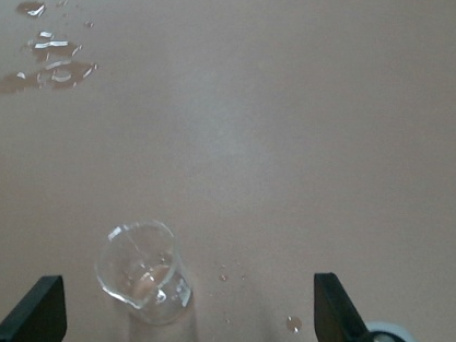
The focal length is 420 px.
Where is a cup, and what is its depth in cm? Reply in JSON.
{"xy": [140, 264], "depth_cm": 31.9}
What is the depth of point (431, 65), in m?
0.409
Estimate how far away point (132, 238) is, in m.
0.334
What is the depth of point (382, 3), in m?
0.480
